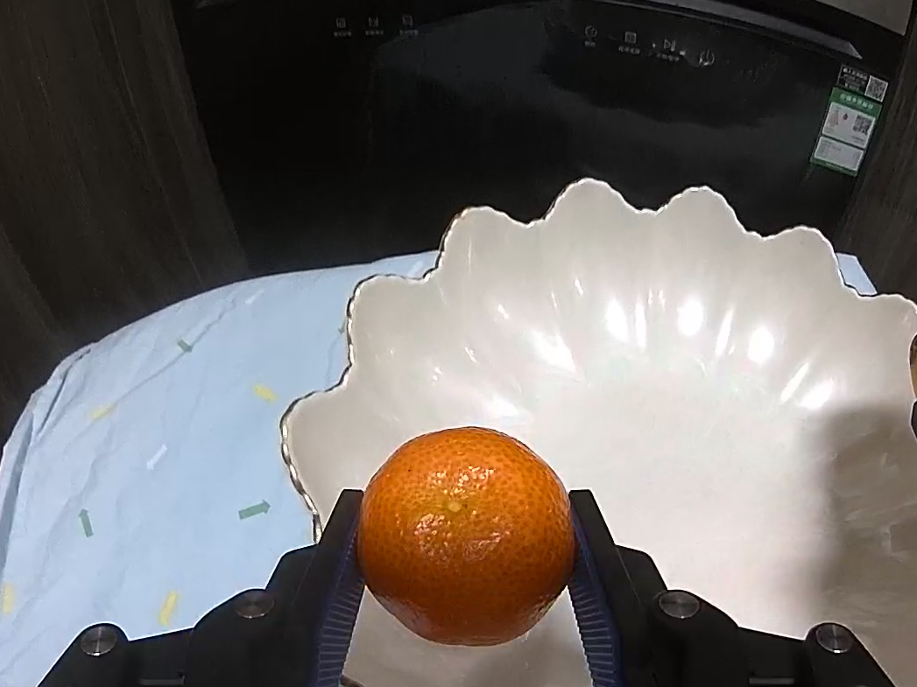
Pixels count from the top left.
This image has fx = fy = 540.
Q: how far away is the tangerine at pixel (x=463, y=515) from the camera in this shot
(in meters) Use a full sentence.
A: The range from the camera to the tangerine at pixel (x=463, y=515) is 0.090 m.
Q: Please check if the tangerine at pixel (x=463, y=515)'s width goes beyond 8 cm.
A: no
